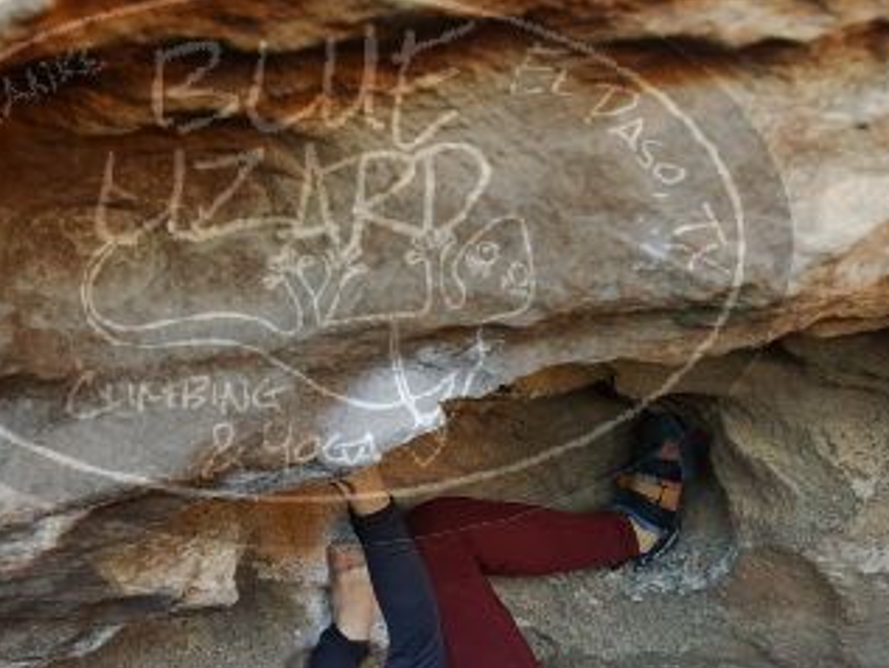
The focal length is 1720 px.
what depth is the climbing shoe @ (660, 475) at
8.3 feet
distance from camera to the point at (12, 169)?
5.7 feet
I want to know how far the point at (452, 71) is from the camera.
5.4 feet
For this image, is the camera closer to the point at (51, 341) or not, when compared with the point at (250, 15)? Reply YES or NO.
NO
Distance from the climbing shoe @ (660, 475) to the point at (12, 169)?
3.9 feet
